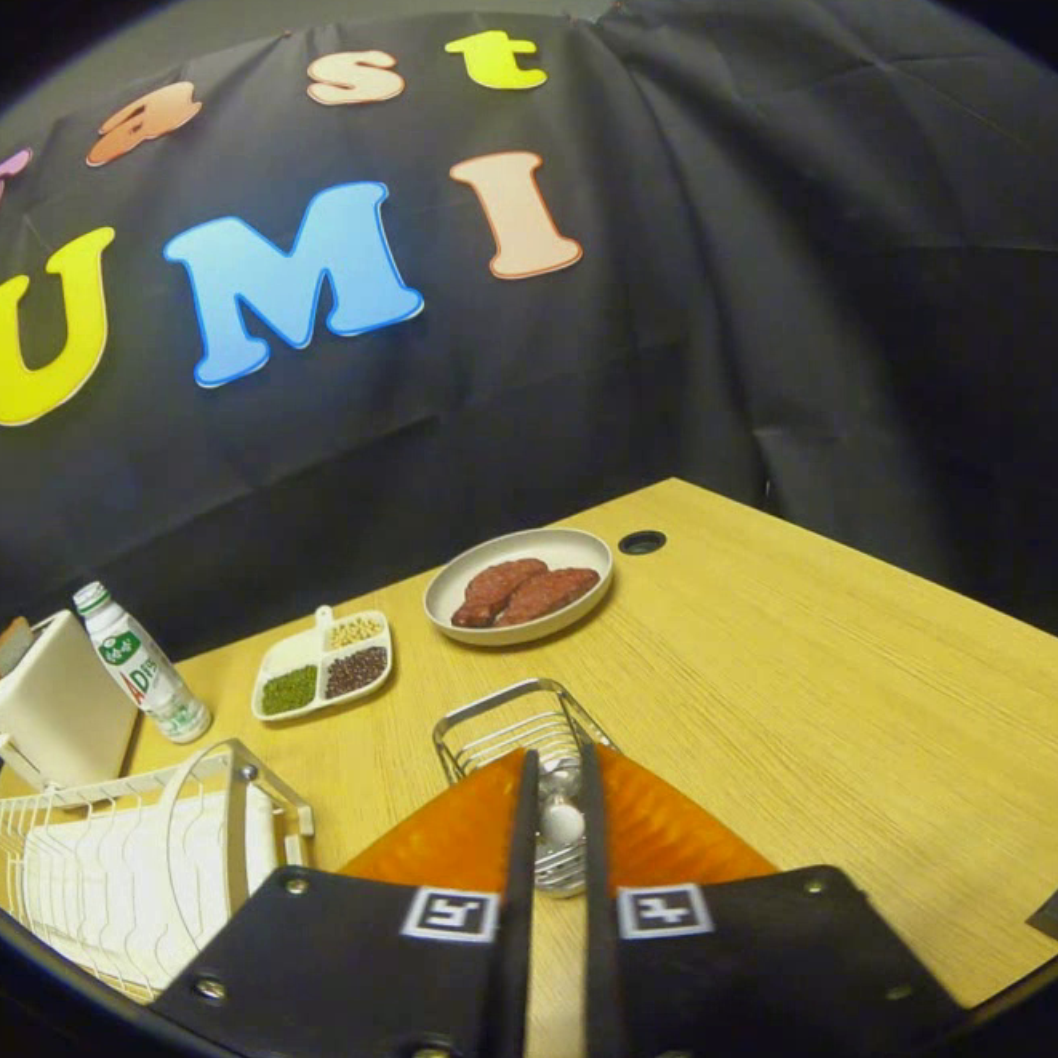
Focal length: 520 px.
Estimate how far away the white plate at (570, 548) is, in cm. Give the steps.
True size ≈ 19.0 cm
Opposite edges: (427, 615), (611, 559)
Apparent size = √((611 - 427)² + (615 - 559)²) = 192 px
Depth = focal length · true size / apparent size = 520 · 19.0 / 192 = 51.5 cm
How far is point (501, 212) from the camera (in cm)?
68.6
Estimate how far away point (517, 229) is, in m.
0.707
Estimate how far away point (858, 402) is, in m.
0.677
